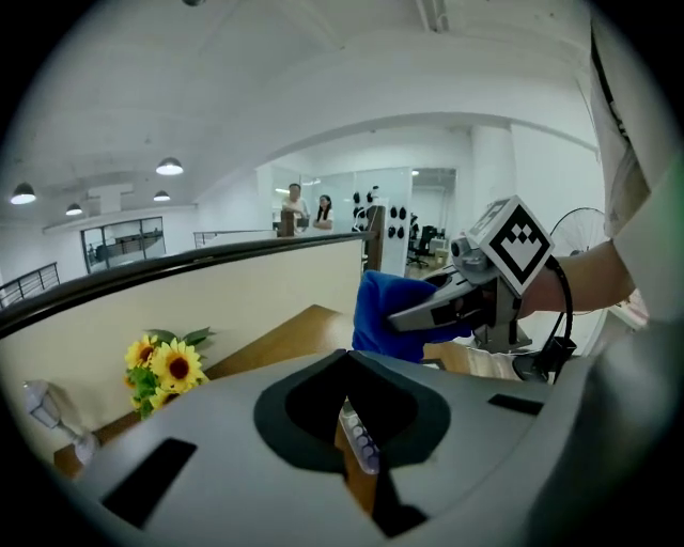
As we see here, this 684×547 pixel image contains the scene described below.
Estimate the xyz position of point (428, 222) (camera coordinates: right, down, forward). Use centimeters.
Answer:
(216.7, -124.1, 376.5)

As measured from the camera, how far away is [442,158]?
7.917 feet

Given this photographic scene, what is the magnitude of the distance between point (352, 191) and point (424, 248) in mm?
2492

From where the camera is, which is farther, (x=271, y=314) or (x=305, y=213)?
(x=305, y=213)

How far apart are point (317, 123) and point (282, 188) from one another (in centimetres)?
214.2

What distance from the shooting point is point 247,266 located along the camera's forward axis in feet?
1.338

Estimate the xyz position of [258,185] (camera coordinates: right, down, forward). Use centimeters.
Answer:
(-166.8, -167.6, 271.0)

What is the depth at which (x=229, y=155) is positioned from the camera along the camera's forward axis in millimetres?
2445

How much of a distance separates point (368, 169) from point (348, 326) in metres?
3.549

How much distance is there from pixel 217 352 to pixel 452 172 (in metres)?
3.949

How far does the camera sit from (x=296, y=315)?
60.2cm

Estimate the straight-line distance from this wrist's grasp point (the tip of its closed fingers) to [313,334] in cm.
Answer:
43.6

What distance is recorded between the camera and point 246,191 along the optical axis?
2959mm

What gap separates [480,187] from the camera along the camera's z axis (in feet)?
6.463

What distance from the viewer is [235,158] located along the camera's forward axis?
2397mm

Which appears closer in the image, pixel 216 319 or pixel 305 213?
pixel 216 319

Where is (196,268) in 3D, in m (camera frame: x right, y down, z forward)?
(-0.335, -0.005, 0.290)

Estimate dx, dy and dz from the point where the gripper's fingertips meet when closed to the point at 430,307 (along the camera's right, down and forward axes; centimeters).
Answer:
(7.8, -1.8, 3.6)

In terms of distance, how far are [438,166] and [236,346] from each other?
373.6 centimetres

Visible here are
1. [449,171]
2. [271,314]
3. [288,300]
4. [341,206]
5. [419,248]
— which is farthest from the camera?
[419,248]

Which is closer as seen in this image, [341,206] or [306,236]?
[306,236]

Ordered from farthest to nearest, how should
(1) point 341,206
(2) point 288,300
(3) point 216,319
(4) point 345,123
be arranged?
(1) point 341,206, (4) point 345,123, (2) point 288,300, (3) point 216,319

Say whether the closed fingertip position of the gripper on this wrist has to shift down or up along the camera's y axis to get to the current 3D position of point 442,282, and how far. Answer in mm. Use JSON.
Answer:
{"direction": "up", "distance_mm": 38}

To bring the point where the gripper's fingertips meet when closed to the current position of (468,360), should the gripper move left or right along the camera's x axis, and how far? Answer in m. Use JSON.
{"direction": "right", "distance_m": 0.359}

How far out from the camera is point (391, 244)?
3.387 meters

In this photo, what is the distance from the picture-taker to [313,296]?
0.696 meters

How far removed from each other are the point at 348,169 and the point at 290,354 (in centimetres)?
386.8
